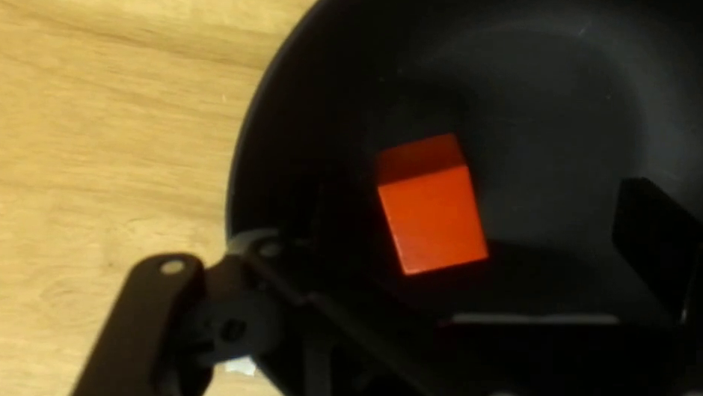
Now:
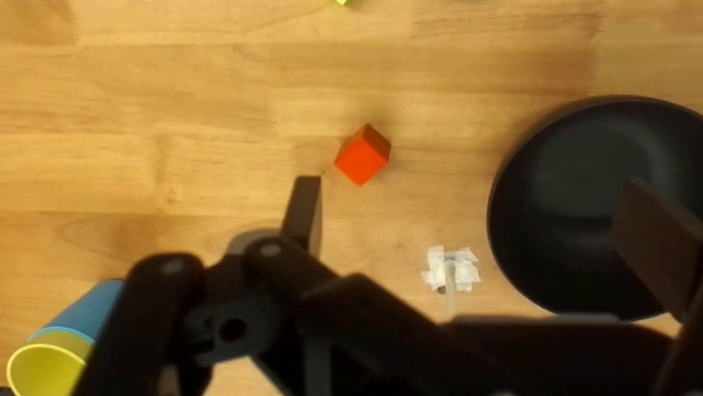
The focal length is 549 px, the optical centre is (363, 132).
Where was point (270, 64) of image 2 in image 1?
out of view
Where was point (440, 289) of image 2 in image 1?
hidden
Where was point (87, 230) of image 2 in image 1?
out of view
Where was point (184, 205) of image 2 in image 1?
out of view
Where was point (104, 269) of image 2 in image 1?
out of view
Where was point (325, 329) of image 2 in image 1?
on the gripper
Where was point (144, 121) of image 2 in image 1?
out of view
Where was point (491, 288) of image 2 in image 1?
hidden
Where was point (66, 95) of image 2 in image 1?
out of view
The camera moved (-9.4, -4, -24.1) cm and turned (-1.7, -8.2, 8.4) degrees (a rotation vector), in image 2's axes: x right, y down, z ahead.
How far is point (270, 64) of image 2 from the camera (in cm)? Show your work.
Match in image 1: out of view, so can't triangulate
Estimated depth: about 43.1 cm
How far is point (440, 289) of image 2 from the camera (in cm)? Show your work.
Match in image 1: hidden, so can't triangulate
Estimated depth: about 48.6 cm
